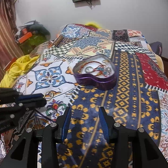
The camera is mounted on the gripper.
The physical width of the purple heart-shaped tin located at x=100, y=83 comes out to 94 mm.
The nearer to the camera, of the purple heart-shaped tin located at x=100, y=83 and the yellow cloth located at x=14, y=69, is the purple heart-shaped tin.
